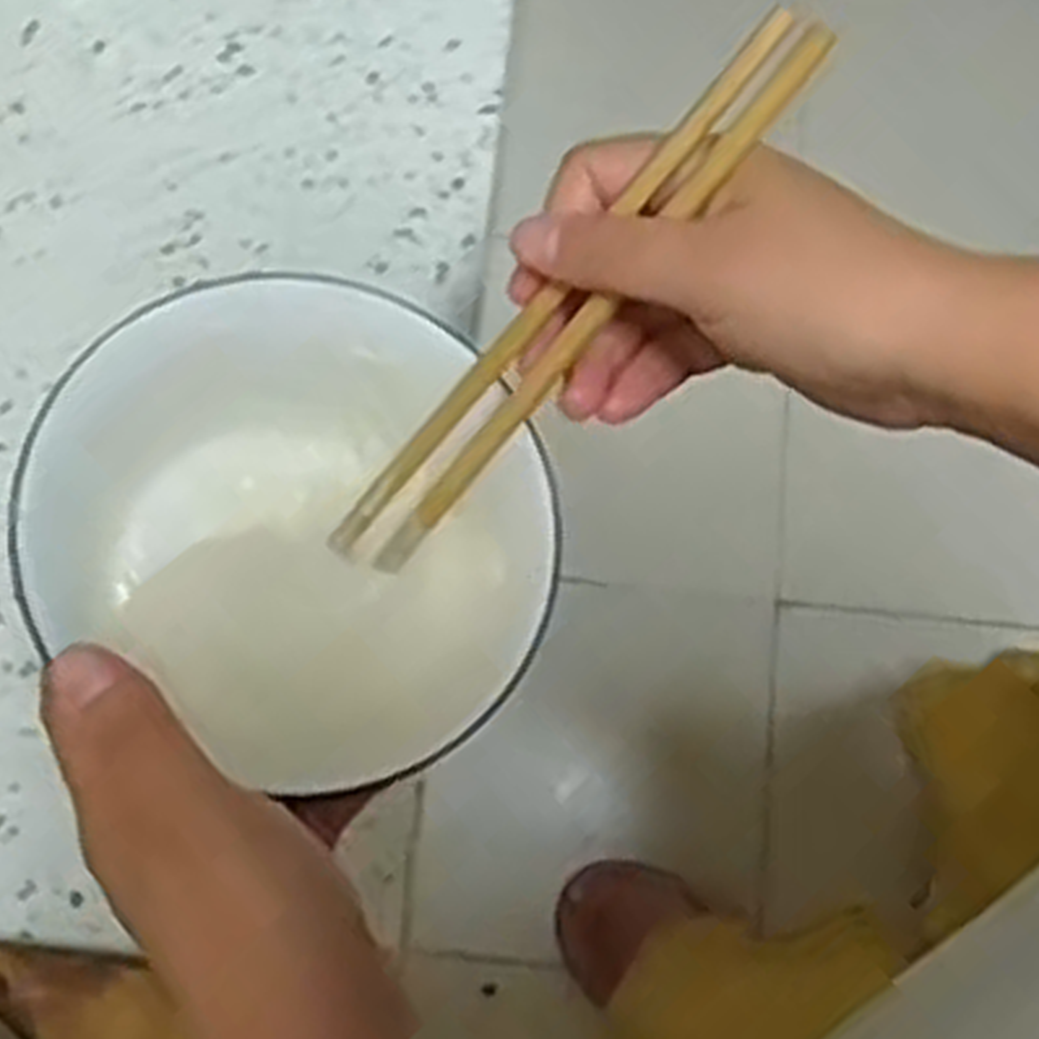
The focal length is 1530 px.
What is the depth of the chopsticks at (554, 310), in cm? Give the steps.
Edges: (818, 24), (369, 564)
Real size ≈ 18.4 cm
Size in pixels = √((818 − 369)² + (564 − 24)²) = 702 px
Depth = focal length × real size / size in pixels = 1530 × 18.4 / 702 = 40.1 cm
